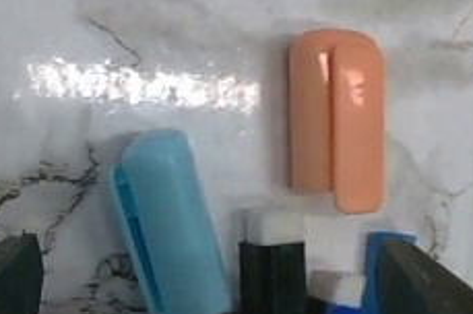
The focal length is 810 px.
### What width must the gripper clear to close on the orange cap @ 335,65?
2.3cm.

